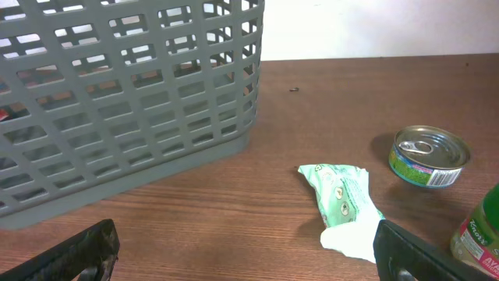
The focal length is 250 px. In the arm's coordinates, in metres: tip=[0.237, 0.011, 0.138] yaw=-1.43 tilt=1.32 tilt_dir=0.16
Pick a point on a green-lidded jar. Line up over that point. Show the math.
Green-lidded jar: pixel (475, 238)
Going straight down, the gripper lands: below the image
Gap right in the image ≈ 0.169 m
Gap up in the image ≈ 0.053 m
Image right, in the arm's axes = (cos(yaw), sin(yaw)) = (cos(-1.43), sin(-1.43)) = (0.140, -0.990)
Image up, in the arm's axes = (-sin(yaw), cos(yaw)) = (0.990, 0.140)
Move = gap right * image right + gap up * image up = 0.169 * (0.140, -0.990) + 0.053 * (0.990, 0.140) = (0.076, -0.160) m
Target = tip + move = (0.237, 0.011) + (0.076, -0.160) = (0.313, -0.149) m
Distance to move = sqrt(0.076^2 + (-0.160)^2) = 0.177 m
Lined up already (within 0.02 m)? 0.177 >= 0.02, so no
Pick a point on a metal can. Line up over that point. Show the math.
Metal can: pixel (430, 154)
Going straight down, the gripper lands: below the image
Gap right in the image ≈ 0.200 m
Gap up in the image ≈ 0.161 m
Image right, in the arm's axes = (cos(yaw), sin(yaw)) = (cos(-1.43), sin(-1.43)) = (0.140, -0.990)
Image up, in the arm's axes = (-sin(yaw), cos(yaw)) = (0.990, 0.140)
Move = gap right * image right + gap up * image up = 0.200 * (0.140, -0.990) + 0.161 * (0.990, 0.140) = (0.187, -0.175) m
Target = tip + move = (0.237, 0.011) + (0.187, -0.175) = (0.424, -0.164) m
Distance to move = sqrt(0.187^2 + (-0.175)^2) = 0.256 m
Lined up already (within 0.02 m)? 0.256 >= 0.02, so no
